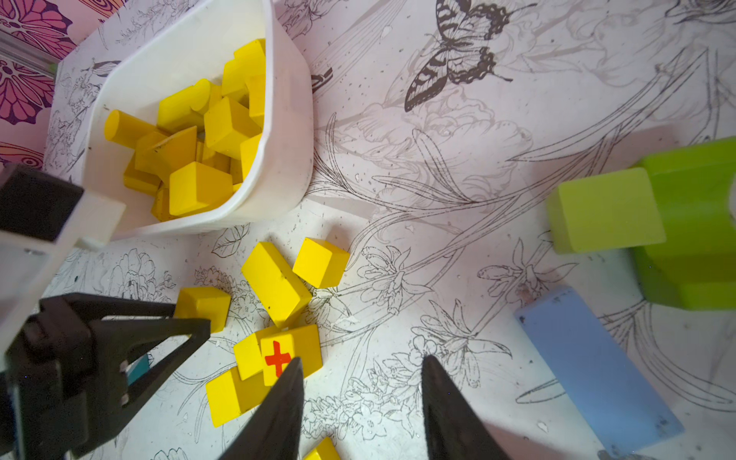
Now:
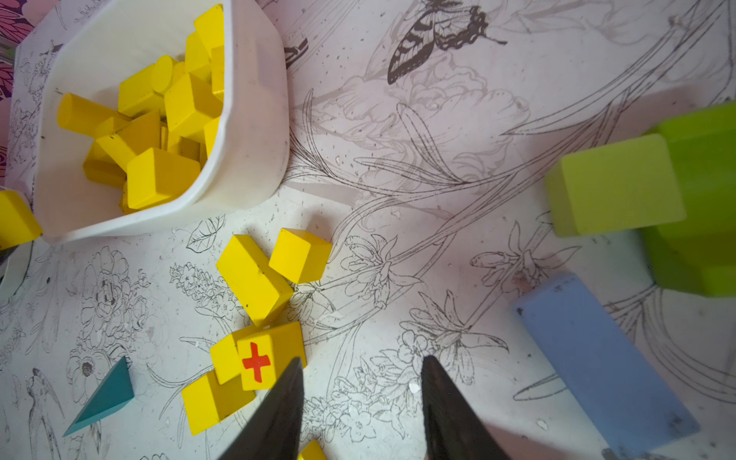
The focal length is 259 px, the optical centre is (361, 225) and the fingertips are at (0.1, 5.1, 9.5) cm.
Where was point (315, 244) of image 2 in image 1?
[336, 253]
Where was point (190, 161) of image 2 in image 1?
[224, 174]
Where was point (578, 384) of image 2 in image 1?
[575, 389]
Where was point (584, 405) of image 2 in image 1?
[580, 408]
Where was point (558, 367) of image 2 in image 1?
[557, 372]
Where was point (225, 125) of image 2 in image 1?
[264, 146]
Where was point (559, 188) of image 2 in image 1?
[558, 211]
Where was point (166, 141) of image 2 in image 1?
[201, 155]
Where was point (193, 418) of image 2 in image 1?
[215, 411]
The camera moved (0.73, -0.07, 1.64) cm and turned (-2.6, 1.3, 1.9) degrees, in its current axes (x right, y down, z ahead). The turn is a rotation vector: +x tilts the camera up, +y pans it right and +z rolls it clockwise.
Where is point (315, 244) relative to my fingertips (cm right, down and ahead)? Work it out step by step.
In image 1: (336, 253)
Lens distortion: small
Corrected for the turn = (336, 253) rotated by (2.6, -1.3, -1.9) degrees = (331, 242)
Parallax in x = 331 − 315 = 16 px
Pixels from centre = 331 − 361 = -30 px
Depth = (focal length × move right − pixels from centre × move ahead) / parallax = (259 × 0.73 − (-30) × 1.64) / 16 = (189.07 − (-49.2)) / 16 = 238.27 / 16 = 14.9 cm
Right of the camera = (x − centre x) × depth / focal length = (315 − 361) × 14.9 / 259 = -2.6 cm
Down from the camera = (y − centre y) × depth / focal length = (244 − 225) × 14.9 / 259 = 1.1 cm
Offset = (right, down, depth) − fingertips = (-2.6, 1.1, 14.9) − (0.1, 5.1, 9.5) = (-2.7, -4.0, 5.4) cm
Between the fingers? no
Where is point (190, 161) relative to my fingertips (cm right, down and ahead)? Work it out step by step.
In image 1: (224, 174)
Lens distortion: small
Corrected for the turn = (224, 174) rotated by (2.6, -1.3, -1.9) degrees = (213, 166)
Parallax in x = 213 − 190 = 23 px
Pixels from centre = 213 − 361 = -148 px
Depth = (focal length × move right − pixels from centre × move ahead) / parallax = (259 × 0.73 − (-148) × 1.64) / 23 = (189.07 − (-242.72)) / 23 = 431.79 / 23 = 18.8 cm
Right of the camera ≈ -12.4 cm
Down from the camera ≈ -4.3 cm
Offset = (right, down, depth) − fingertips = (-12.4, -4.3, 18.8) − (0.1, 5.1, 9.5) = (-12.5, -9.4, 9.3) cm
Between the fingers? no
